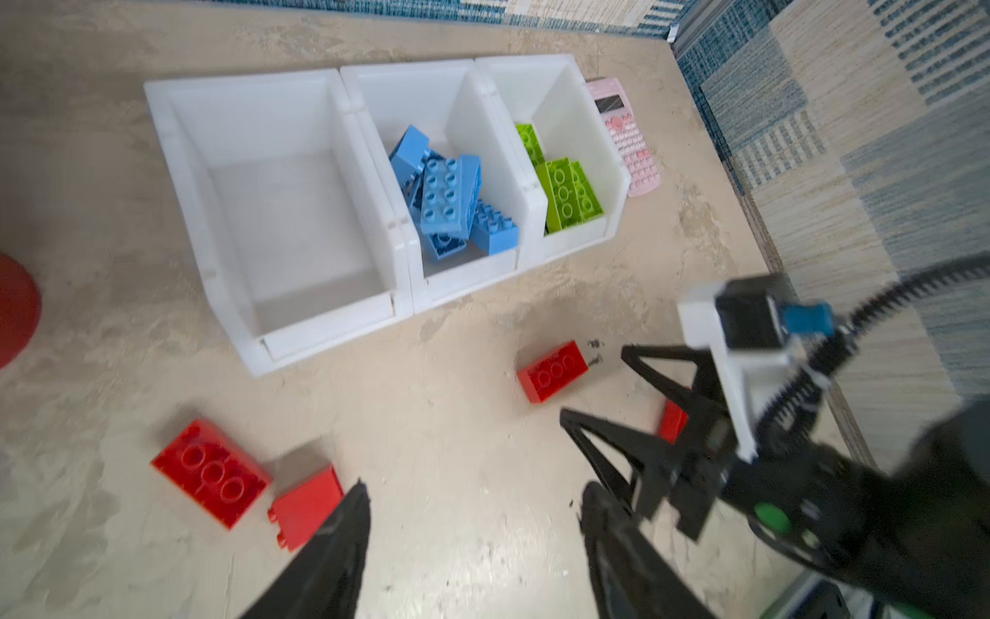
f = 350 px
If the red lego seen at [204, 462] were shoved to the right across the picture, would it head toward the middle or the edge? the middle
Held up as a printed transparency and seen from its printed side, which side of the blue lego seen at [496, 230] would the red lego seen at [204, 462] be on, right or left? left
